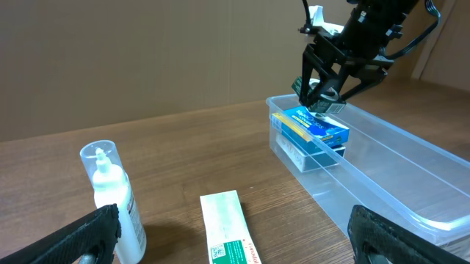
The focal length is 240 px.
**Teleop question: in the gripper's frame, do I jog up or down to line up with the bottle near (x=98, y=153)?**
down

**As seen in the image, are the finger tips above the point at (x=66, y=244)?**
yes

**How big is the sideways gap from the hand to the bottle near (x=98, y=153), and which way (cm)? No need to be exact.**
left: 12 cm

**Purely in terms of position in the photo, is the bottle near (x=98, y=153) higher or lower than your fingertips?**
higher

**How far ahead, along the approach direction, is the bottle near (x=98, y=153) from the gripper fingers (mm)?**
107 mm

